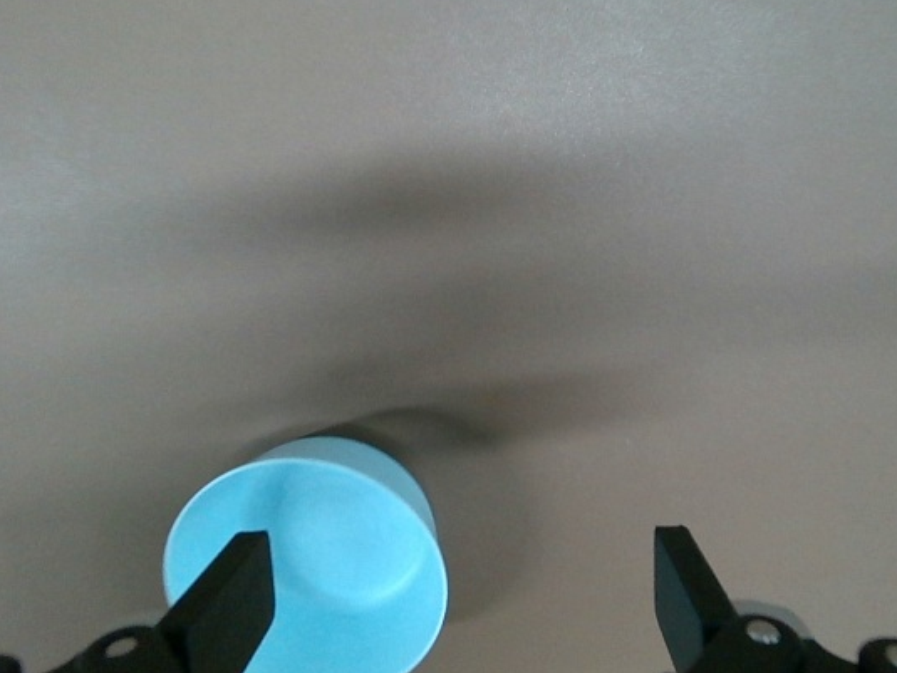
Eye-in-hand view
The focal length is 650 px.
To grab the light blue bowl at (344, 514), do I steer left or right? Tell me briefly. Left, that's it.
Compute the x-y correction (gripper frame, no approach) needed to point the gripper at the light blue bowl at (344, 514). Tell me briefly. The gripper should go 67 mm left and 59 mm down.
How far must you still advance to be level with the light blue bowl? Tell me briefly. About 146 mm, forward only.
